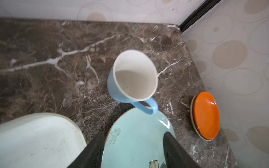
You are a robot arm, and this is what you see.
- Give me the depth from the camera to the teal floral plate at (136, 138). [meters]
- 0.226 meters
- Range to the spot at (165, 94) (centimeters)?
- 31.1 centimeters
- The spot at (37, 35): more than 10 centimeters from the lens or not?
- Yes
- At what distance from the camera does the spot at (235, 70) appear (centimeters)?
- 38.0 centimeters
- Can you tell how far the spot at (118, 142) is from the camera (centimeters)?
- 20.4 centimeters
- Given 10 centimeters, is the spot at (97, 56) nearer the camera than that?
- No
